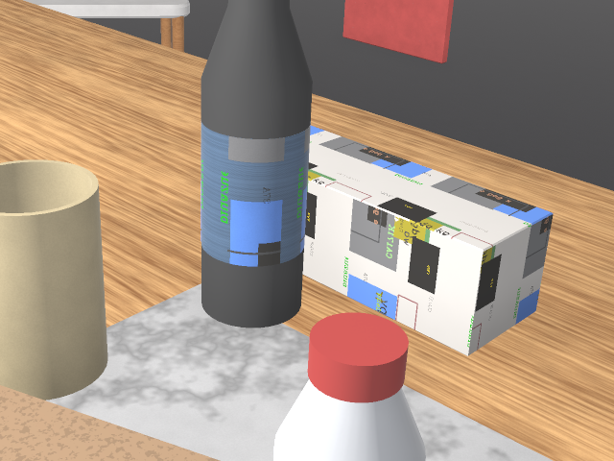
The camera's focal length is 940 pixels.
- Measure the box at pixel <421, 243> to the spot at pixel <374, 52>, straight line. Give it in cm. No need to be exact.
- Approx. 315 cm
- Estimate how far the spot at pixel <62, 368> lies from the spot at pixel <40, 432> in the physical scene. Give it in cm. No need to be exact.
- Approx. 6 cm
- Pick the farther one: the spot at pixel <320, 119> or the box at pixel <421, 243>.
- The spot at pixel <320, 119>
- Can you measure the spot at pixel <76, 173> to the spot at pixel <578, 196> in cm? No need to be exact.
- Approx. 42 cm
- Compare the depth of the spot at pixel <76, 173> and the spot at pixel <40, 432>; which is closer to the camera?
- The spot at pixel <40, 432>
- Tell me how far into the scene the spot at pixel <62, 368> sits, measured from the camera. Give it in cm. No need to be exact.
- Approx. 47 cm
- the spot at pixel <317, 60> further from lens than the spot at pixel <578, 196>
- Yep
